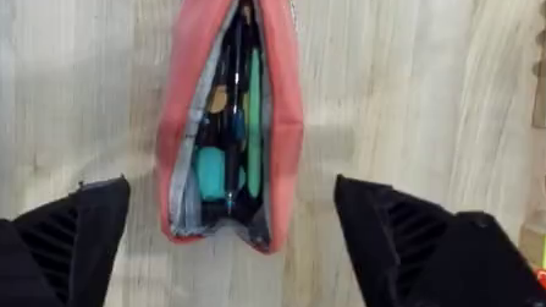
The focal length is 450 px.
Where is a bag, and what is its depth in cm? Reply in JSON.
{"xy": [231, 120], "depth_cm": 33.0}
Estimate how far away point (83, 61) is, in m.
0.355
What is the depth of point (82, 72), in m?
0.355
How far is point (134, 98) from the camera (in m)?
0.360
